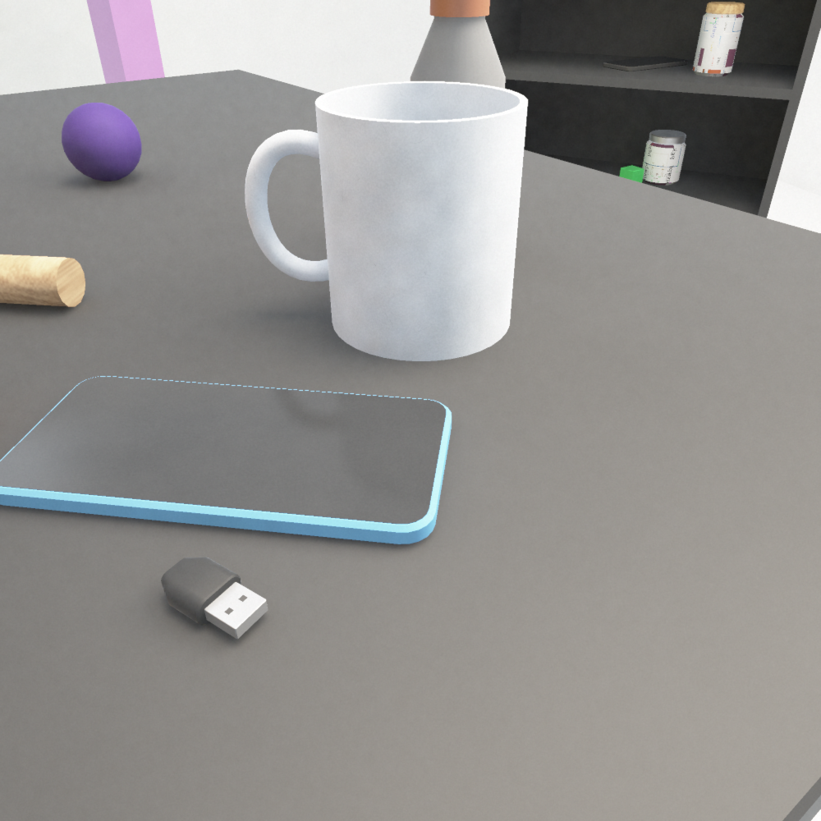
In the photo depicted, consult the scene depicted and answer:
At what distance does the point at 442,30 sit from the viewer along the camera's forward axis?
1.143 ft

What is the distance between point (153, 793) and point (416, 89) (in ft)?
0.98

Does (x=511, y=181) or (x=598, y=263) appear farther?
(x=598, y=263)

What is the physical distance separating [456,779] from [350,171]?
8.55 inches

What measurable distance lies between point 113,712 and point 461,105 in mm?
286

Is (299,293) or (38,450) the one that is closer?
(38,450)

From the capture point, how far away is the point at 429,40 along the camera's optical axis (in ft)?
1.16

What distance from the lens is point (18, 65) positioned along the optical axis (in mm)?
2552

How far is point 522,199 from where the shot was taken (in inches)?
19.90

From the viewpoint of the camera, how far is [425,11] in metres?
2.88

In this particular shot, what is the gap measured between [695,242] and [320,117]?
0.26 metres

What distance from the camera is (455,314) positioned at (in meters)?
0.30

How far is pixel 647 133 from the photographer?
60.51 inches

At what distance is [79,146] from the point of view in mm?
514

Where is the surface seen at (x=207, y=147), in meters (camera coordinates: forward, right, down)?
(0.640, -0.186, -0.241)

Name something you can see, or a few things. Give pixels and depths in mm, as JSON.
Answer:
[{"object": "phone", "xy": [237, 458], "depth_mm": 243}, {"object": "ball", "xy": [101, 141], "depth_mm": 514}]

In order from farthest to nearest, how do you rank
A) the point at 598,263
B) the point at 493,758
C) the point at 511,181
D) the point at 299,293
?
1. the point at 598,263
2. the point at 299,293
3. the point at 511,181
4. the point at 493,758

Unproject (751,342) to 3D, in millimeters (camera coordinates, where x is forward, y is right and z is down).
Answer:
(326, 159, -32)
